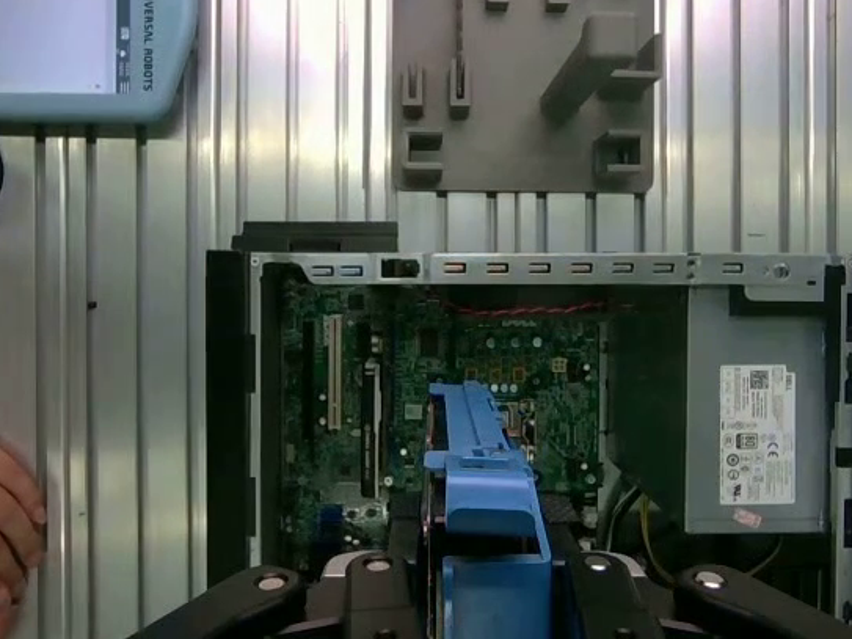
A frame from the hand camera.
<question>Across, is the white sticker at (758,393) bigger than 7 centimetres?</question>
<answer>No</answer>
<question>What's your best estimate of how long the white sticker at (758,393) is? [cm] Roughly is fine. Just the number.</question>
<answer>8</answer>
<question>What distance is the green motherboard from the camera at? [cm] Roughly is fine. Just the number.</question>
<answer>48</answer>
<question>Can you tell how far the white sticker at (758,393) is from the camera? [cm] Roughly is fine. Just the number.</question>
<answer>34</answer>
